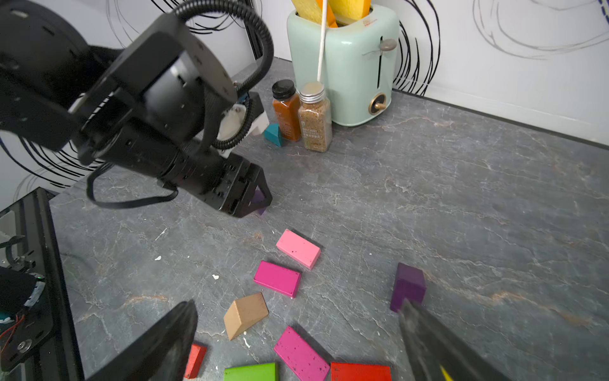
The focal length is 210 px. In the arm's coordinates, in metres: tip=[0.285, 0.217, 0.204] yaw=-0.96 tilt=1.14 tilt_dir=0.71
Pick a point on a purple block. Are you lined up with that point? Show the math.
Purple block: at (408, 286)
Where the gripper would land if lowered straight down: (331, 348)
Gap right in the picture ~ 0.093 m
Gap up in the picture ~ 0.052 m
Picture right, in the arm's axes = (cos(yaw), sin(yaw)) = (cos(-0.96), sin(-0.96)) = (0.574, -0.819)
Picture up, in the arm's axes = (-sin(yaw), cos(yaw)) = (0.819, 0.574)
Move = gap right * picture right + gap up * picture up = 0.093 * (0.574, -0.819) + 0.052 * (0.819, 0.574) = (0.096, -0.046) m
New position = tip + move = (0.285, 0.217) + (0.096, -0.046) = (0.381, 0.171) m
Length of the move = sqrt(0.096**2 + (-0.046)**2) = 0.106 m
Lined up (within 0.02 m)? 0.106 >= 0.02, so no
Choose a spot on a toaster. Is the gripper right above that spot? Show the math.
Toaster: at (349, 65)
Where the gripper would land if lowered straight down: (331, 348)
Gap right in the picture ~ 0.067 m
Gap up in the picture ~ 0.342 m
Picture right, in the arm's axes = (cos(yaw), sin(yaw)) = (cos(-0.96), sin(-0.96)) = (0.574, -0.819)
Picture up, in the arm's axes = (-sin(yaw), cos(yaw)) = (0.819, 0.574)
Move = gap right * picture right + gap up * picture up = 0.067 * (0.574, -0.819) + 0.342 * (0.819, 0.574) = (0.319, 0.141) m
New position = tip + move = (0.285, 0.217) + (0.319, 0.141) = (0.604, 0.358) m
Length of the move = sqrt(0.319**2 + 0.141**2) = 0.349 m
Lined up (within 0.02 m)? 0.349 >= 0.02, so no
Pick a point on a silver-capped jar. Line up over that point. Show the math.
Silver-capped jar: at (314, 116)
Where the gripper would land if lowered straight down: (331, 348)
Gap right in the picture ~ 0.002 m
Gap up in the picture ~ 0.296 m
Picture right, in the arm's axes = (cos(yaw), sin(yaw)) = (cos(-0.96), sin(-0.96)) = (0.574, -0.819)
Picture up, in the arm's axes = (-sin(yaw), cos(yaw)) = (0.819, 0.574)
Move = gap right * picture right + gap up * picture up = 0.002 * (0.574, -0.819) + 0.296 * (0.819, 0.574) = (0.244, 0.168) m
New position = tip + move = (0.285, 0.217) + (0.244, 0.168) = (0.529, 0.385) m
Length of the move = sqrt(0.244**2 + 0.168**2) = 0.296 m
Lined up before the move (within 0.02 m)? 0.296 >= 0.02, so no
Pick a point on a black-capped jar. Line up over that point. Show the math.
Black-capped jar: at (286, 110)
Where the gripper would land if lowered straight down: (331, 348)
Gap right in the picture ~ -0.050 m
Gap up in the picture ~ 0.335 m
Picture right, in the arm's axes = (cos(yaw), sin(yaw)) = (cos(-0.96), sin(-0.96)) = (0.574, -0.819)
Picture up, in the arm's axes = (-sin(yaw), cos(yaw)) = (0.819, 0.574)
Move = gap right * picture right + gap up * picture up = -0.050 * (0.574, -0.819) + 0.335 * (0.819, 0.574) = (0.246, 0.233) m
New position = tip + move = (0.285, 0.217) + (0.246, 0.233) = (0.531, 0.450) m
Length of the move = sqrt(0.246**2 + 0.233**2) = 0.339 m
Lined up before the move (within 0.02 m)? 0.339 >= 0.02, so no
